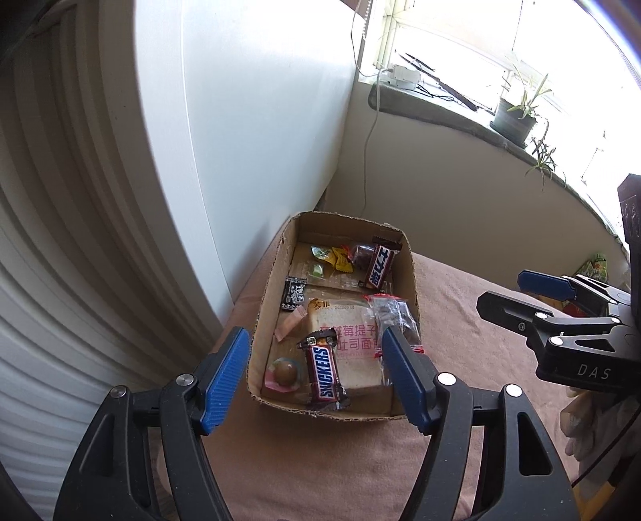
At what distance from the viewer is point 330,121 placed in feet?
1.621

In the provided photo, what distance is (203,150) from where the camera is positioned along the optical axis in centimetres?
15.8

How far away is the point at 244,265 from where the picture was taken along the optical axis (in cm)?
32.2

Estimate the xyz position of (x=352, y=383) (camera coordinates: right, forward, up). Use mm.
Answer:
(38, 232, -121)

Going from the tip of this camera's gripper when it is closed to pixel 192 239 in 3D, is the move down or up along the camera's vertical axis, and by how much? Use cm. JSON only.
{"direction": "up", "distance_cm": 5.6}

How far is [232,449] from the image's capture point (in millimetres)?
202

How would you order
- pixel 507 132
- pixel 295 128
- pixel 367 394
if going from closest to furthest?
1. pixel 367 394
2. pixel 295 128
3. pixel 507 132

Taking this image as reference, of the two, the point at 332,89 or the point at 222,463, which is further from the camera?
the point at 332,89

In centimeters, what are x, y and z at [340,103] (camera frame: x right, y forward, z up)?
(6.2, 51.8, 40.5)

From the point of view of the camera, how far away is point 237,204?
0.815 ft

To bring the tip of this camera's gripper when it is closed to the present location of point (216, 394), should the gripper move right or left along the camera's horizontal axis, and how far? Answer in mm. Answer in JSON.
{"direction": "left", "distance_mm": 34}

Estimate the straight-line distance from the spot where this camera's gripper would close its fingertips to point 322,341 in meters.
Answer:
0.120

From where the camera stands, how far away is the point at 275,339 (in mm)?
289

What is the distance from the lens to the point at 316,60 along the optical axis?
27.5cm

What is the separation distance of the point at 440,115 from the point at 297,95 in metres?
0.496

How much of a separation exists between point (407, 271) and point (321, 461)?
0.859 ft

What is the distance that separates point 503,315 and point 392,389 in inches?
7.57

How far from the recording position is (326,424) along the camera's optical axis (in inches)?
9.22

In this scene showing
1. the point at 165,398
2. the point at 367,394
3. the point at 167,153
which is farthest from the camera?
the point at 367,394

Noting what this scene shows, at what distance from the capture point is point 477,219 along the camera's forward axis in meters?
0.708

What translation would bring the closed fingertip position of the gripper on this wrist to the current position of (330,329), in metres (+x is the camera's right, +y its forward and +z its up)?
(0.016, 0.119, -0.031)

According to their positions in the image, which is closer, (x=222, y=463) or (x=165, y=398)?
(x=165, y=398)

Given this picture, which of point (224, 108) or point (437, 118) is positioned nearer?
point (224, 108)

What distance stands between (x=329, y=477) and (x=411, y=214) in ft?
2.610

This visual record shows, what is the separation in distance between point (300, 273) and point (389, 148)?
0.539 meters

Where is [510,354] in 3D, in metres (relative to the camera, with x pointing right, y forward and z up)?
(0.331, 0.301, -0.149)

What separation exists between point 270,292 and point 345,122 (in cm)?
60.7
